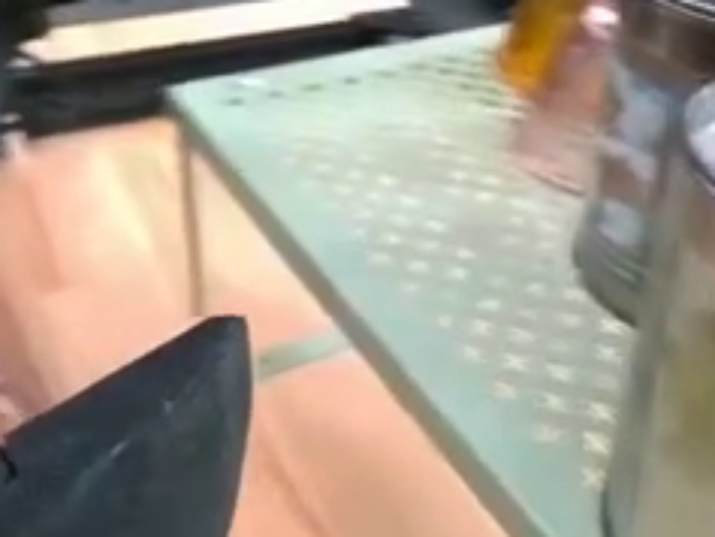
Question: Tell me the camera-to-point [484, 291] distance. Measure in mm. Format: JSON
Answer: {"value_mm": 273}

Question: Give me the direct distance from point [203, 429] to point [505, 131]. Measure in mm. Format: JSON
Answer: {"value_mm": 278}

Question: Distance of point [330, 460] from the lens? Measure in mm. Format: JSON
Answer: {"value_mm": 428}

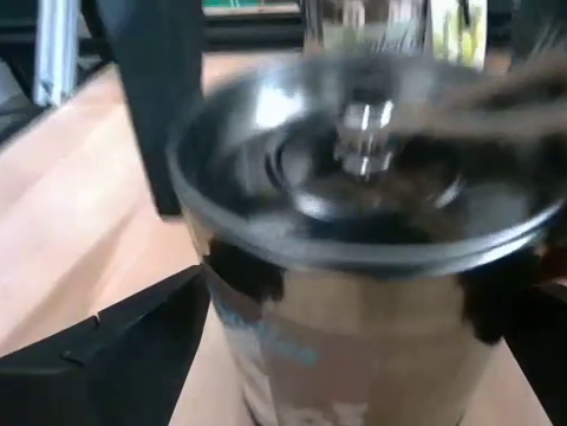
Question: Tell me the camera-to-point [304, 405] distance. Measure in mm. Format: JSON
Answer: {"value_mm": 81}

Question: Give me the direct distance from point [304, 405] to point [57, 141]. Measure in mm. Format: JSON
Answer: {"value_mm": 268}

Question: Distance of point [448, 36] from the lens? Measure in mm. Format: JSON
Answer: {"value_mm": 173}

